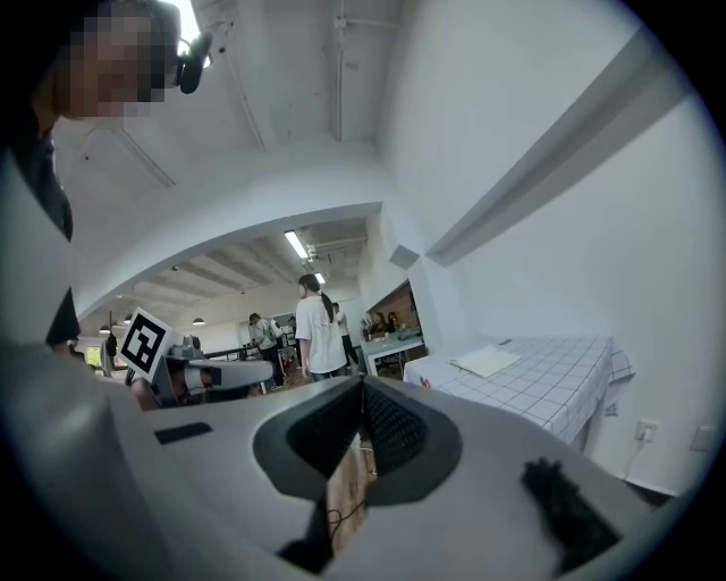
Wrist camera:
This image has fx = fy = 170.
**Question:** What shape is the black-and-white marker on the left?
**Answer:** Square

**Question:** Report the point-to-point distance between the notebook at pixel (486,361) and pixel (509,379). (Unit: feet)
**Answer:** 0.7 ft

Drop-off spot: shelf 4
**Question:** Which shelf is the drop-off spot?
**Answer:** Shelf 4

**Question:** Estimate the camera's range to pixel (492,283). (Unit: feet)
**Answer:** 2.9 ft

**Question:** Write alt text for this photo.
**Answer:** A fisheye view over a gripper shows people in a white-walled room with a cloth-covered table on the right.

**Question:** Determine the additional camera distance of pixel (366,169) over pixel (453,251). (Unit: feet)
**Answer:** 1.4 ft

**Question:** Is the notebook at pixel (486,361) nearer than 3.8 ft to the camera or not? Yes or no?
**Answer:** yes

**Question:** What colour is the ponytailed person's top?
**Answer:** White

